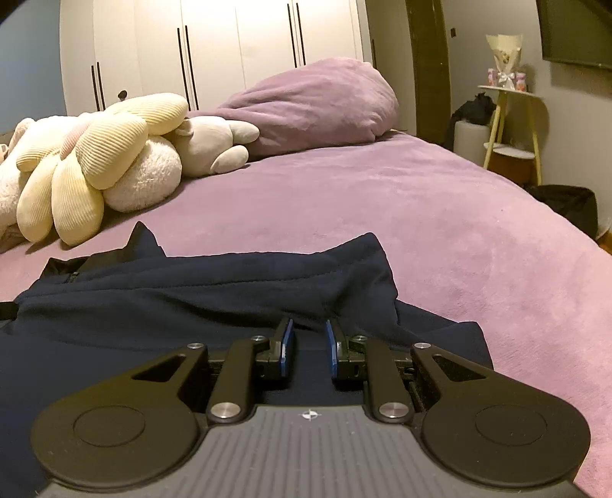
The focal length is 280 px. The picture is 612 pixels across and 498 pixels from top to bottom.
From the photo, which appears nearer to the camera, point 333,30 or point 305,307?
point 305,307

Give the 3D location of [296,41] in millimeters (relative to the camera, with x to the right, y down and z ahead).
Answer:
(-97, -1503, 1539)

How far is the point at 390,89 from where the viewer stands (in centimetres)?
66.5

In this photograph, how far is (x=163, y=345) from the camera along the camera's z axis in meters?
0.14

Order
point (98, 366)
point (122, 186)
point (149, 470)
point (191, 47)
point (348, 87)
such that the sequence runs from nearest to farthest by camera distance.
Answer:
1. point (149, 470)
2. point (98, 366)
3. point (122, 186)
4. point (348, 87)
5. point (191, 47)

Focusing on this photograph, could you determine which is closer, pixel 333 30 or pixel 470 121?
pixel 333 30

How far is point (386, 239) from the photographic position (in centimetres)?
25.8

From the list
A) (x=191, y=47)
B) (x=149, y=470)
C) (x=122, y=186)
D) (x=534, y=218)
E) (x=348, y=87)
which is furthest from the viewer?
(x=191, y=47)

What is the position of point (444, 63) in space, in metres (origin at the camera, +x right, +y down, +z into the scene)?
(1.408, -2.068, 2.224)

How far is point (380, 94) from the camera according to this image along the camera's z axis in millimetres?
631

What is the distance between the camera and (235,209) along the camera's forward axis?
1.231 ft

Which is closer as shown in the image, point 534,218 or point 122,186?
point 534,218

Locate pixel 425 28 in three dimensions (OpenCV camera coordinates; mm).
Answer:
(1326, -2678, 2272)

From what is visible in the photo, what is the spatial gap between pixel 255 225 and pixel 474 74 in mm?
2669

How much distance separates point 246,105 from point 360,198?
1.692 ft

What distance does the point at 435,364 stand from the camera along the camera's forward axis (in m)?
0.07

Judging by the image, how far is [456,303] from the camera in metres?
0.18

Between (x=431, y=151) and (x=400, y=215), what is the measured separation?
33.1 cm

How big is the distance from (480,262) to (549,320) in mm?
82

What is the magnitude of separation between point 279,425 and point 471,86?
9.456 feet

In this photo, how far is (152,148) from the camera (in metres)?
0.45

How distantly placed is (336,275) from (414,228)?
0.14 meters

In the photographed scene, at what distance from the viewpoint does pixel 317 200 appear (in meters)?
0.36
